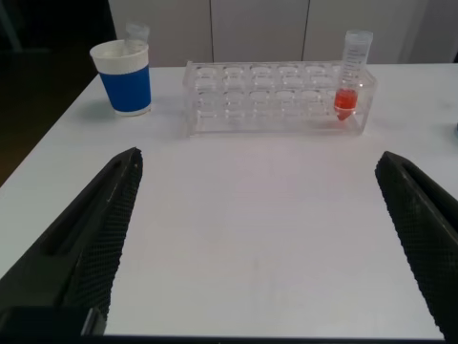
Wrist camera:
**Question:** Exceeds 10cm in width: the blue-and-white paper cup at 122,68?
**Answer:** no

